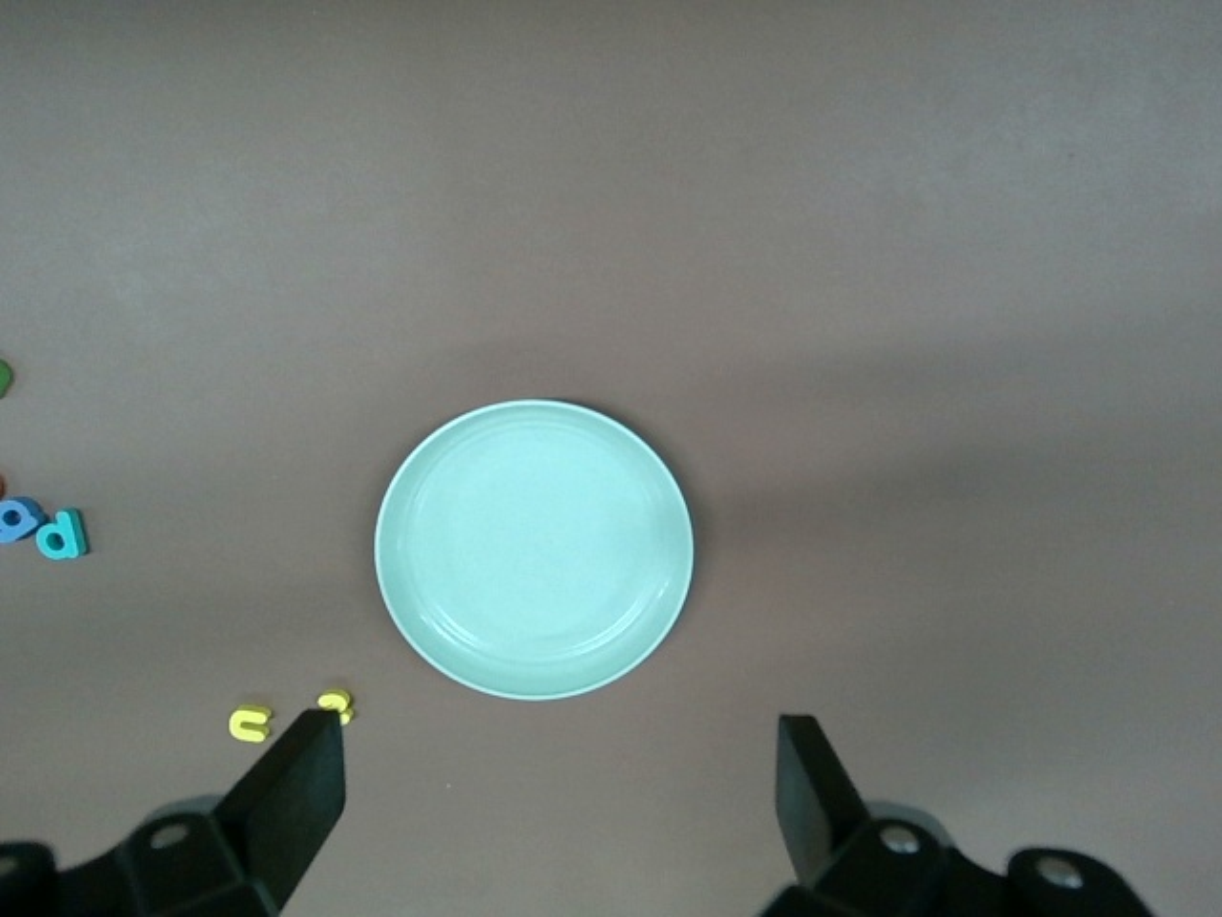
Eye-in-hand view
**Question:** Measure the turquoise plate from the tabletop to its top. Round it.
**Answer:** 2 centimetres

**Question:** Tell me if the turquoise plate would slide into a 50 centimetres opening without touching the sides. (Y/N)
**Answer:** Y

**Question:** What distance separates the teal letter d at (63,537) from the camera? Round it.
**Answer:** 46 centimetres

